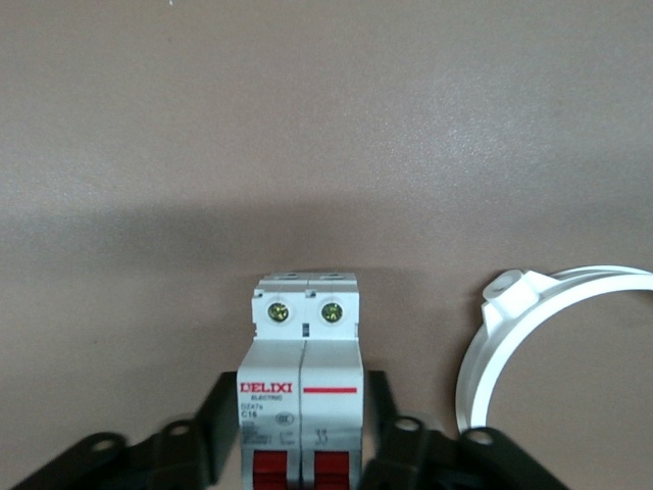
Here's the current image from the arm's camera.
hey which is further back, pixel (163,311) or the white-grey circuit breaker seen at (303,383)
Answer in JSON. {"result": "pixel (163,311)"}
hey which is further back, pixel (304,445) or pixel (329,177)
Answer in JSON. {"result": "pixel (329,177)"}
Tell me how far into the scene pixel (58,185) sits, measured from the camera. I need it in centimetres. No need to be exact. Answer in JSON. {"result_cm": 17}
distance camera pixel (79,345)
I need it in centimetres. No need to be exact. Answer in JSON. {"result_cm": 18}
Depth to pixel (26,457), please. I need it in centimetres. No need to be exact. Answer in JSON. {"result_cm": 18}
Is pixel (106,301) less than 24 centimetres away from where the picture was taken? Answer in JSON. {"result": true}
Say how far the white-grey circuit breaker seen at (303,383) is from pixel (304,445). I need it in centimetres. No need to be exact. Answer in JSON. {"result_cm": 2}
